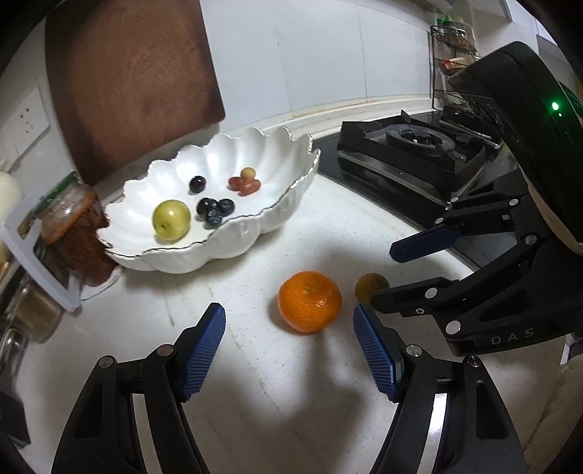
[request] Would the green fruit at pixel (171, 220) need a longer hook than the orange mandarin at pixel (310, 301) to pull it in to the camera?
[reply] yes
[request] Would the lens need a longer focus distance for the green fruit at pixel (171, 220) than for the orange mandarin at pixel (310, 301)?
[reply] yes
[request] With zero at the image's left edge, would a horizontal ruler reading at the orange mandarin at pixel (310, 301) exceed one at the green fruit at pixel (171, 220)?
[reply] yes
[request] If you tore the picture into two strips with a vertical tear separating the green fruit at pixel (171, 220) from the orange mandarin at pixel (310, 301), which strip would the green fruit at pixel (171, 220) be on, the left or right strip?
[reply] left
